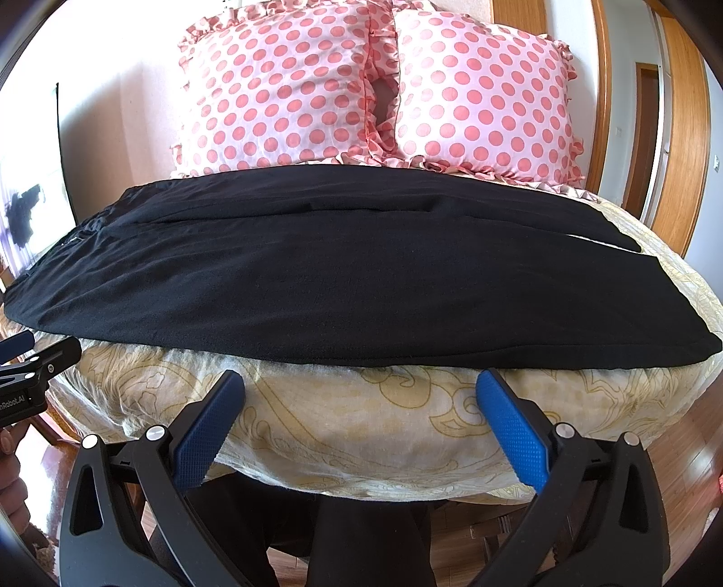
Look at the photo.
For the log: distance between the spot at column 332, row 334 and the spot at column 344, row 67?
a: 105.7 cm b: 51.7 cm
b
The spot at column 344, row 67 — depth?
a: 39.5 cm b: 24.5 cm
a
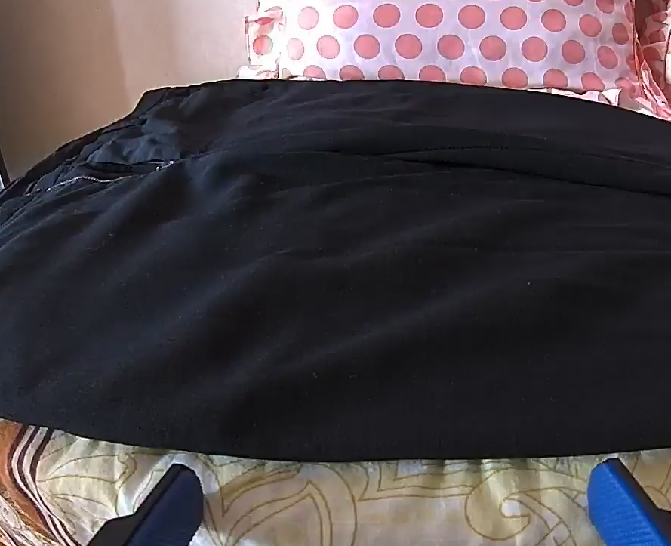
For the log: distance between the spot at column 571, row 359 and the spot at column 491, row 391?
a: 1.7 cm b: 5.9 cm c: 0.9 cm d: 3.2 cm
d
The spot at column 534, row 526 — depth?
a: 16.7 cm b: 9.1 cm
b
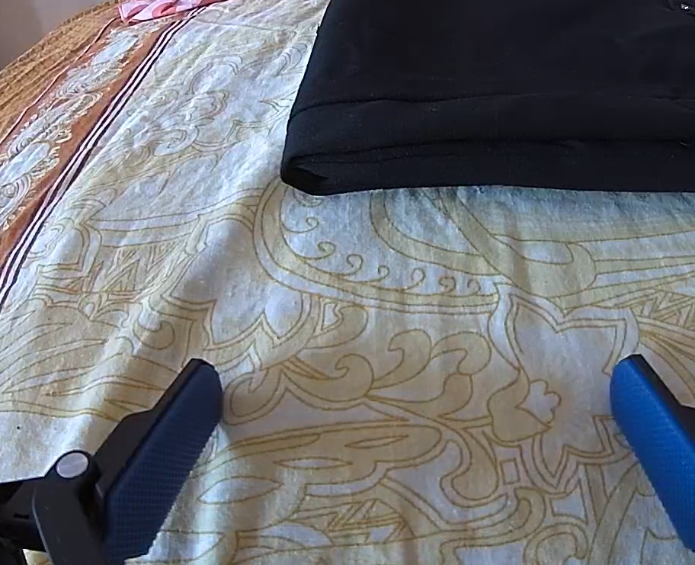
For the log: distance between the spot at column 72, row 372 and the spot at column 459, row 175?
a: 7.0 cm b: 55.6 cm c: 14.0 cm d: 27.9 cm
c
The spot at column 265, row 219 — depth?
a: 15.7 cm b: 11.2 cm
a
